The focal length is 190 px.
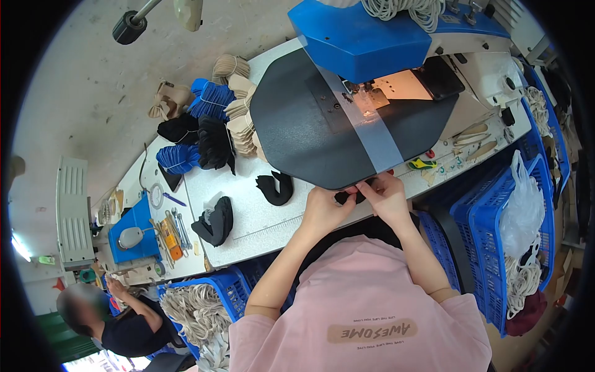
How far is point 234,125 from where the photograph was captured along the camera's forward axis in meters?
0.364

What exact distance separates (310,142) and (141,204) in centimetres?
70.5

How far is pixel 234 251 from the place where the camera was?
0.460 m

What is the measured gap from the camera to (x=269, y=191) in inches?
16.49

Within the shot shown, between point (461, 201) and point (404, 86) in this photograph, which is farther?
point (461, 201)

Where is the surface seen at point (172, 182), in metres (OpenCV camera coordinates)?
(-0.427, -0.040, 0.529)

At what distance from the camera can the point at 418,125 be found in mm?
201

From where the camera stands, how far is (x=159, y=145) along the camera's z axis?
58.8 centimetres

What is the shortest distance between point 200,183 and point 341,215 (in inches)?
16.03

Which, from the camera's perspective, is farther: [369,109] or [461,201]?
[461,201]

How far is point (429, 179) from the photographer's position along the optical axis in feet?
1.161

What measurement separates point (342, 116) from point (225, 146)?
29.4cm

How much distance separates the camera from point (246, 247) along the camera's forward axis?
1.478 ft

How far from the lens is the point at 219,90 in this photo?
1.305ft

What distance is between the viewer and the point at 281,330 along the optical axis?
0.788ft

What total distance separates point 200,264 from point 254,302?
0.882 feet

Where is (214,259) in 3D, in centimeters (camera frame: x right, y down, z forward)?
(-24.5, 18.3, 47.7)

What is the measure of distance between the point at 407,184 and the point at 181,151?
55.3cm

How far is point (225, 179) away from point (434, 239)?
1.075 m

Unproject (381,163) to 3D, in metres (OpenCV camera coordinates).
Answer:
(0.097, -0.037, 0.213)

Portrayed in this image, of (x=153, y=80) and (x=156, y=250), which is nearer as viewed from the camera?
(x=153, y=80)

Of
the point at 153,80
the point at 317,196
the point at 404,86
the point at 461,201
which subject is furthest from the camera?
the point at 461,201

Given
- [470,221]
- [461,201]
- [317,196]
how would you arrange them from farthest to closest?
[461,201] → [470,221] → [317,196]
